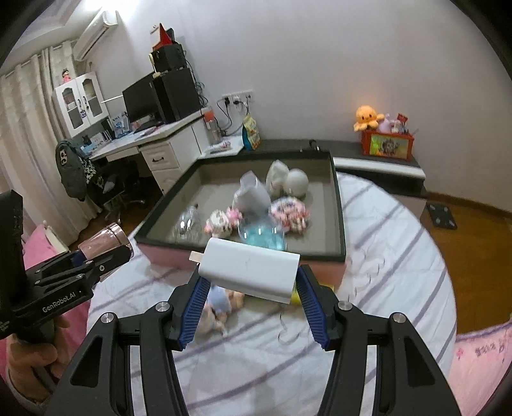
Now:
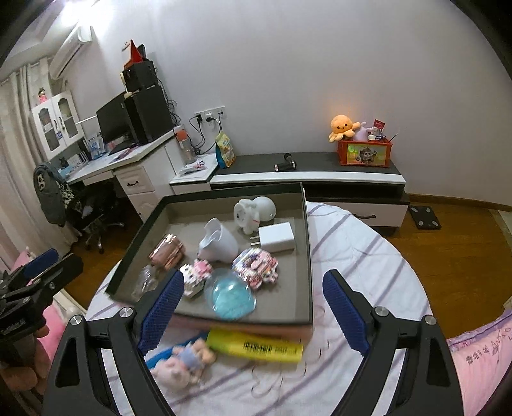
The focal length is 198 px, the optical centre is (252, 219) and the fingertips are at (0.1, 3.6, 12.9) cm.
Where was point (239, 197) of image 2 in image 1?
[272, 161]
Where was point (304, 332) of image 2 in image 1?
[335, 271]
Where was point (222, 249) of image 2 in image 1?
[256, 198]
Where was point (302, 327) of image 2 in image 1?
[333, 264]
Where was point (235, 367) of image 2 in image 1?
[262, 313]
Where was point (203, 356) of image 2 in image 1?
[232, 295]
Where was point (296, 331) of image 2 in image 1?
[327, 269]
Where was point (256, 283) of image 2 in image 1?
[286, 227]
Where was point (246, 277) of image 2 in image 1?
[280, 219]
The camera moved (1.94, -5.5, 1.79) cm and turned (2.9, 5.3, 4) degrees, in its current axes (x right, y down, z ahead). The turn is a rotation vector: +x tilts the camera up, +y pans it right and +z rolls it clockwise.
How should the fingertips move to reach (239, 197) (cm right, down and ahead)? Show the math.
Same point in image 1: (272, 161)
Lens distortion: too large to triangulate
Depth by eye: about 35.3 cm
Right of the camera = (x - centre x) * depth / focal length = (239 - 252) * 35.3 / 198 = -2.3 cm
Down from the camera = (y - centre y) * depth / focal length = (197 - 219) * 35.3 / 198 = -3.9 cm
From the fingertips = (right, down, depth) - fingertips = (-2.3, -3.9, 35.3) - (0.1, 3.6, 12.9) = (-2.4, -7.5, 22.4) cm
Would the fingertips close on that exact spot? no
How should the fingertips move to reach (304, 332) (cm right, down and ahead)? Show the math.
Same point in image 1: (335, 271)
Lens distortion: too large to triangulate
Depth by eye: about 16.7 cm
Right of the camera: about 5.1 cm
Down from the camera: about 11.1 cm
From the fingertips = (right, down, depth) - fingertips = (5.1, 11.1, 16.7) - (0.1, 3.6, 12.9) = (5.0, 7.5, 3.8) cm
Would the fingertips close on that exact spot? no
